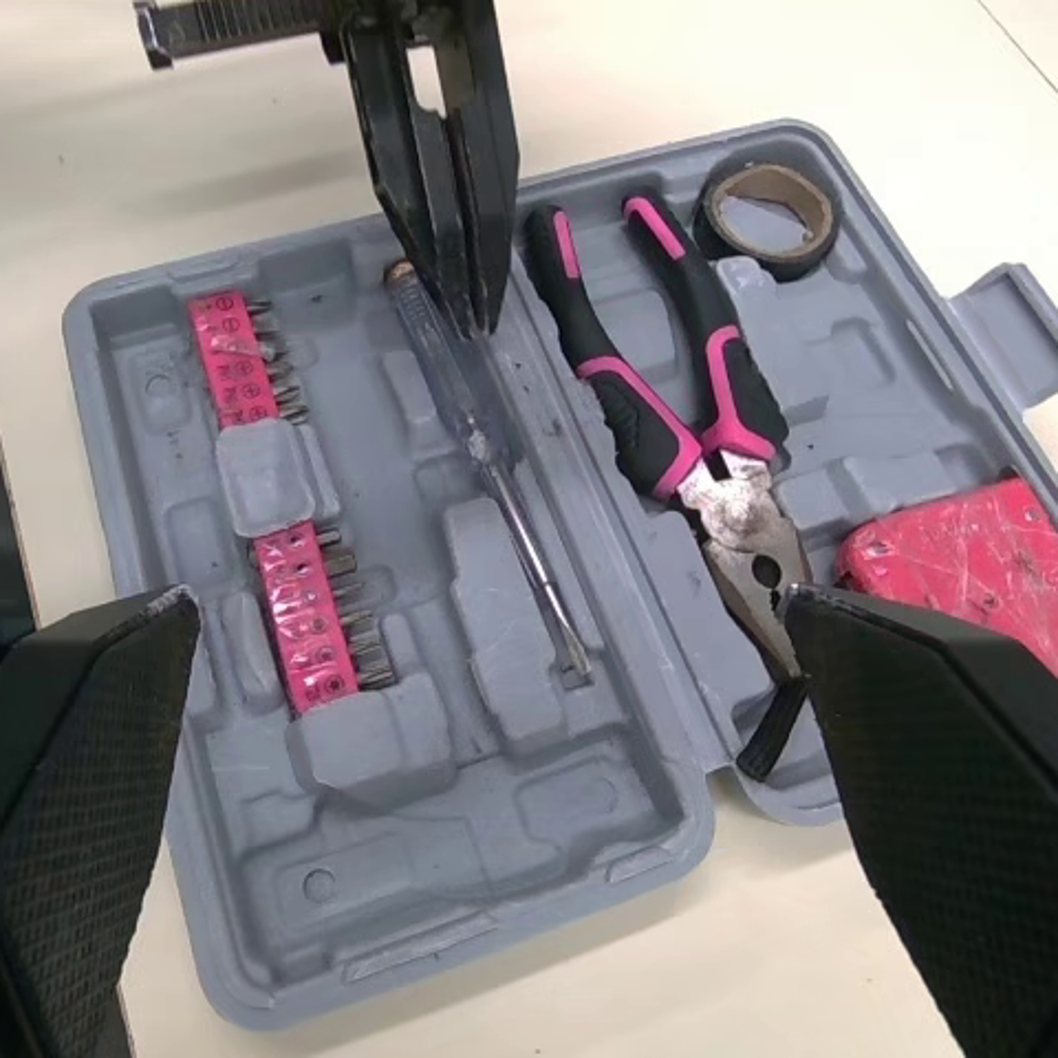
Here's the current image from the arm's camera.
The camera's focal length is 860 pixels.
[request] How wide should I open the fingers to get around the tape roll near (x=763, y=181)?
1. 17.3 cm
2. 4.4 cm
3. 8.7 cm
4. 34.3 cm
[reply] 2.
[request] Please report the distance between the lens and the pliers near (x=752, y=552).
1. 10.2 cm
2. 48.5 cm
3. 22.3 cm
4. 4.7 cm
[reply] 3.
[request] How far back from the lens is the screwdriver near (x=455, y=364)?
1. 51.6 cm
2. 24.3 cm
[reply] 2.
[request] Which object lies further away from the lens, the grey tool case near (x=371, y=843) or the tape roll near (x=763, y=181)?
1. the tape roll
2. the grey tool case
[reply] 1.
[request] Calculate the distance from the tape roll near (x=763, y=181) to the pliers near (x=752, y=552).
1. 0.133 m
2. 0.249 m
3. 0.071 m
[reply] 1.
